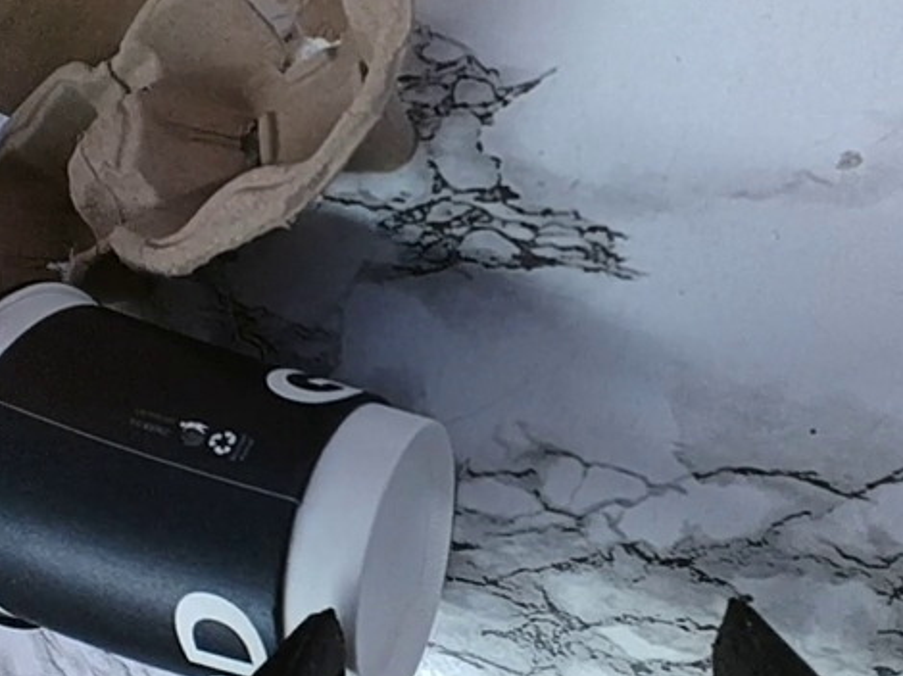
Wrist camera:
[request] With the brown cardboard carrier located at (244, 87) as the destination, does the cup travel closer to the camera or farther from the camera?
[reply] farther
[request] Which direction in the image, down or up, should the cup be moved toward the brown cardboard carrier?
[reply] up
[request] Which side should the gripper move toward to decrease its distance from the cup?
[reply] left
[request] The brown cardboard carrier to the left of the fingertips?
[reply] yes
